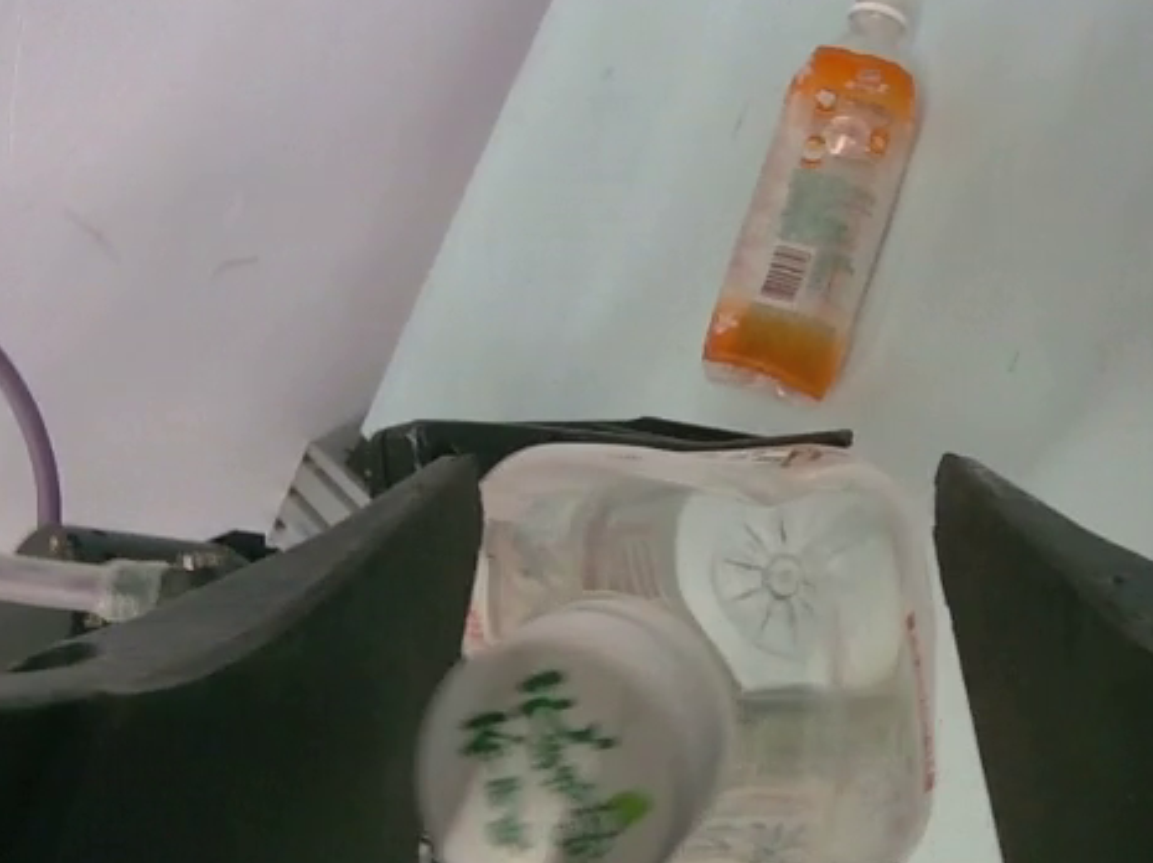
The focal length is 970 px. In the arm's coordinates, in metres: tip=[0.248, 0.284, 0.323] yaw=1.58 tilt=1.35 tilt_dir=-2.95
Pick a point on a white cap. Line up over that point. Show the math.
White cap: at (578, 745)
Going straight down, the gripper lands at: (704, 477)
Error right in the picture ≈ 0.017 m (measured in the arm's xy plane; from this camera angle, the point appears left of the landing spot)
Error up in the picture ≈ -0.039 m
Picture right, in the arm's axes = (cos(yaw), sin(yaw)) = (cos(1.58), sin(1.58)) = (-0.009, 1.000)
Picture up, in the arm's axes = (-sin(yaw), cos(yaw)) = (-1.000, -0.009)
Move = error right × picture right + error up × picture up = 0.017 × (-0.009, 1.000) + (-0.039) × (-1.000, -0.009) = (0.039, 0.017) m
Goal = tip + move = (0.248, 0.284) + (0.039, 0.017) = (0.287, 0.301) m
Distance to move = √(0.039² + 0.017²) = 0.043 m
Already lined up (within 0.02 m)? 0.043 ≥ 0.02, so no
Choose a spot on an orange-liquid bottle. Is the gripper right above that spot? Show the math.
Orange-liquid bottle: at (804, 261)
Going straight down, the gripper lands at: (704, 477)
Error right in the picture ≈ -0.135 m (measured in the arm's xy plane; from this camera angle, the point appears right of the landing spot)
Error up in the picture ≈ 0.188 m
Picture right, in the arm's axes = (cos(yaw), sin(yaw)) = (cos(1.58), sin(1.58)) = (-0.009, 1.000)
Picture up, in the arm's axes = (-sin(yaw), cos(yaw)) = (-1.000, -0.009)
Move = error right × picture right + error up × picture up = -0.135 × (-0.009, 1.000) + 0.188 × (-1.000, -0.009) = (-0.187, -0.137) m
Goal = tip + move = (0.248, 0.284) + (-0.187, -0.137) = (0.061, 0.147) m
Distance to move = √((-0.187)² + (-0.137)²) = 0.232 m
Lined up (within 0.02 m)? 0.232 ≥ 0.02, so no
